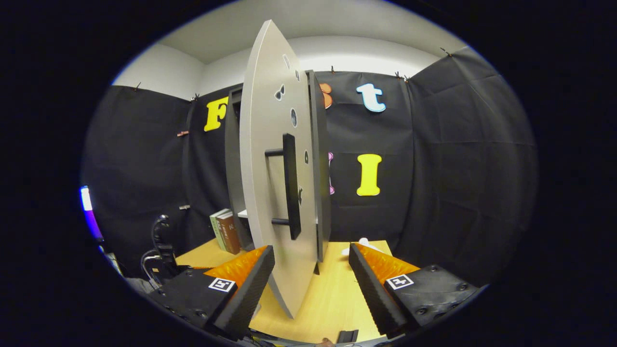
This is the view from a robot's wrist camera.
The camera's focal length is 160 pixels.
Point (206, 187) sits 975mm from the camera.
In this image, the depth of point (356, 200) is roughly 988mm.
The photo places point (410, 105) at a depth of 812mm.
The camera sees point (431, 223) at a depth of 717mm.
